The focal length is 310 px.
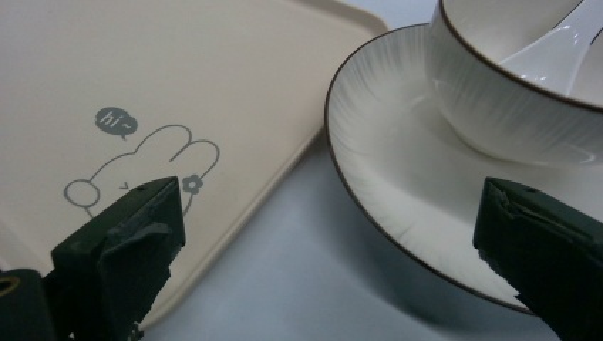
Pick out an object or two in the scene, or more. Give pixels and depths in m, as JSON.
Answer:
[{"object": "tray", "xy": [178, 78], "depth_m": 0.215}, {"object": "bowl", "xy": [498, 107], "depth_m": 0.120}, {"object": "plate", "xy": [383, 149], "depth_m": 0.175}]

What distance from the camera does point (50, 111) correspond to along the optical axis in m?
0.20

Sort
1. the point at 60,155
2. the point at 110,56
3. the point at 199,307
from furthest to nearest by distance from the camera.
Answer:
the point at 110,56 > the point at 60,155 > the point at 199,307

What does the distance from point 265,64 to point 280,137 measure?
0.224ft

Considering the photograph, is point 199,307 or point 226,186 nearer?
point 199,307

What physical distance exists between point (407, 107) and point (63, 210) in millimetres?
204

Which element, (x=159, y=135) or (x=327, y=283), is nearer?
(x=327, y=283)

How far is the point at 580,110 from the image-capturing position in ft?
0.34

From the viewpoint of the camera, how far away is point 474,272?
0.13 metres

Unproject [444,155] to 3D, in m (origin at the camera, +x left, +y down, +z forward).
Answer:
(-0.082, -0.008, 0.175)

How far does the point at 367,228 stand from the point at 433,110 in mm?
90

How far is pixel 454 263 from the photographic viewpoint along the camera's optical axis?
5.21 inches

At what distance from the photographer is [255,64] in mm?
223

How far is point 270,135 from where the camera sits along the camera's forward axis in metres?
0.19

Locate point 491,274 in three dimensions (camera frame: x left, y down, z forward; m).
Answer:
(-0.081, 0.045, 0.131)

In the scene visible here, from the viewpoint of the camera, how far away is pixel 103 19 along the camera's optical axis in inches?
9.98

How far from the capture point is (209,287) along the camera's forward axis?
141 mm

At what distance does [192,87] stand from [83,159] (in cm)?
8.0
